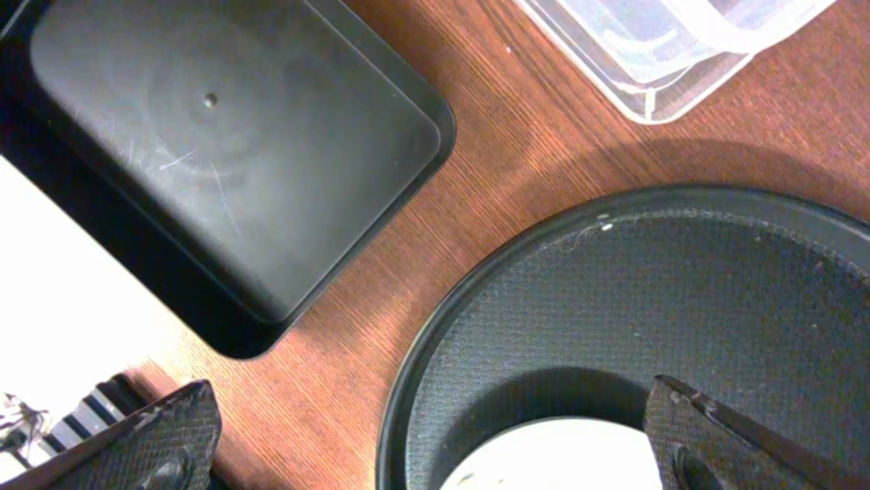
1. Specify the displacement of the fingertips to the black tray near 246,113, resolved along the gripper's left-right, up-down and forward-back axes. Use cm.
left 11.6, up 2.7, forward 20.7
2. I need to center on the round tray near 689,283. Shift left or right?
right
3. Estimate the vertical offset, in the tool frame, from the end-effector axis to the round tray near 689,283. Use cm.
down 6.4
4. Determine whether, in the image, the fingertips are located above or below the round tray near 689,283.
below
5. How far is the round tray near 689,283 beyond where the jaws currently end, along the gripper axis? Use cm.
15.7
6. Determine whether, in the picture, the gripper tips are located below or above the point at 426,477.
above
